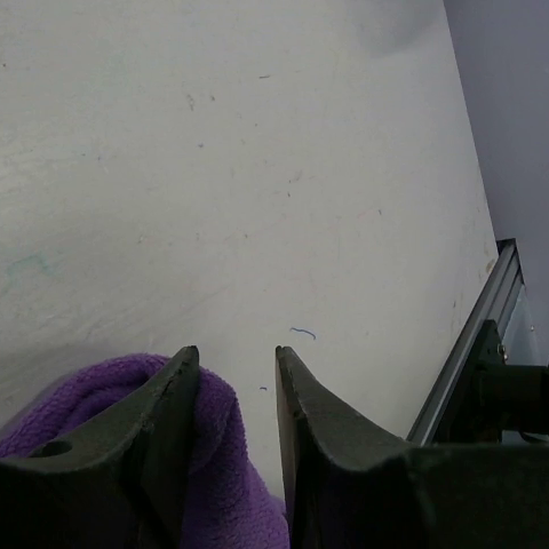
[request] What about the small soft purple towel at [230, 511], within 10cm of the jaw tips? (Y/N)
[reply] Y
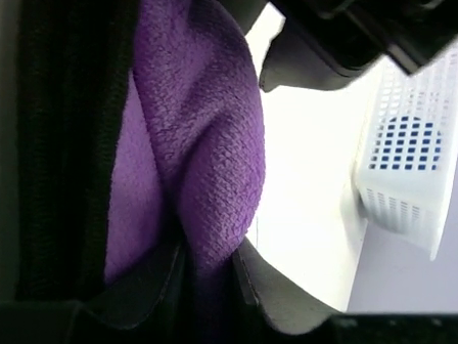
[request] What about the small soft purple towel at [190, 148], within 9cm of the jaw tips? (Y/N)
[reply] Y
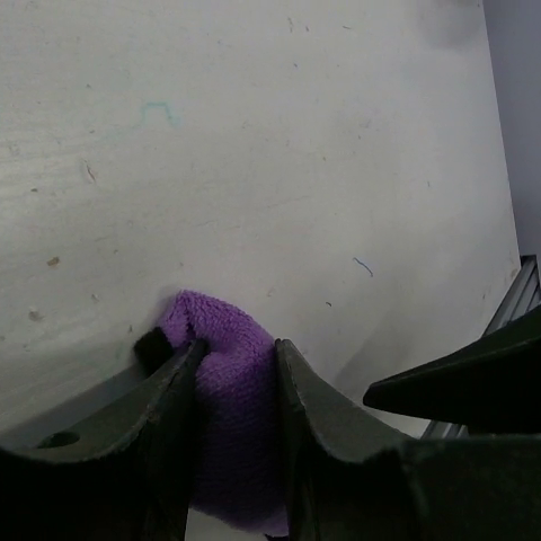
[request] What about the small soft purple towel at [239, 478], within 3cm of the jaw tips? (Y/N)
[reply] N
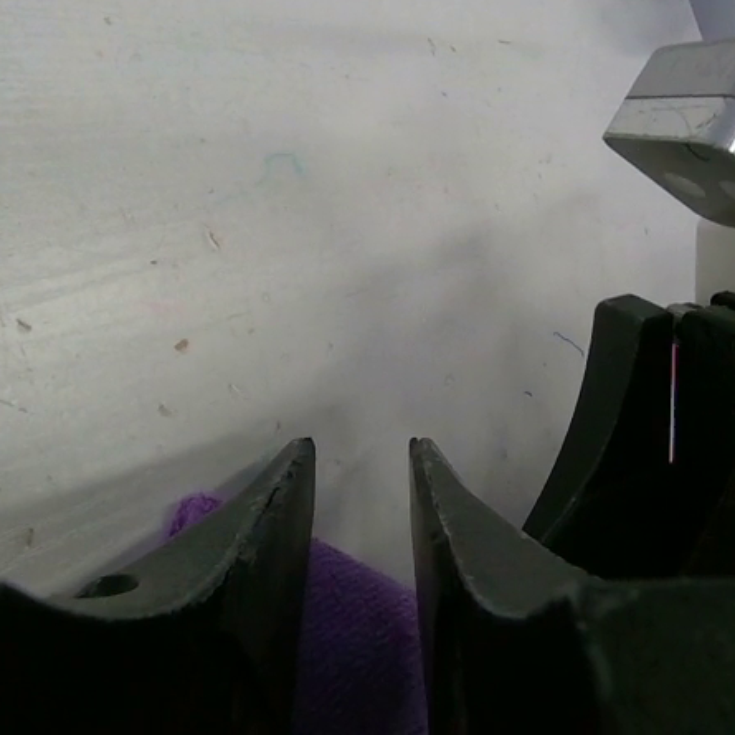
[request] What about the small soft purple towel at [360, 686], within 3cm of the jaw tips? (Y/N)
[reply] N
